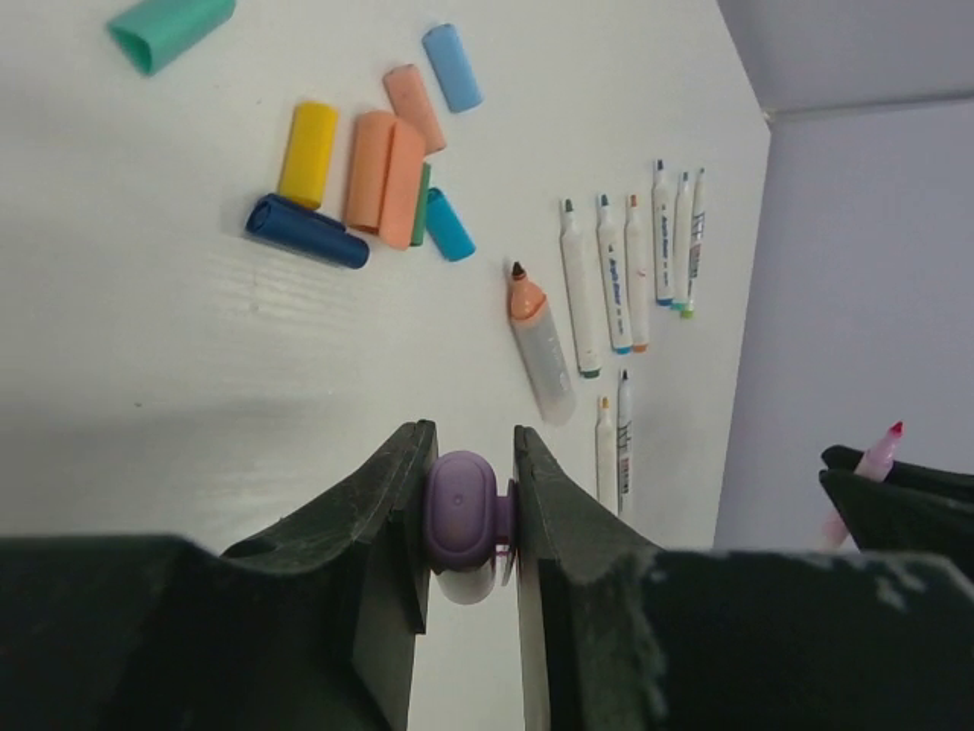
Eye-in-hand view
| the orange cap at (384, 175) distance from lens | 8in |
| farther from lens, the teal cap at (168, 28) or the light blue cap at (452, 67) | the light blue cap |
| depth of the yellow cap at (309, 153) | 7in |
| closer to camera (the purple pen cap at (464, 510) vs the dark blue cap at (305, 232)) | the purple pen cap |
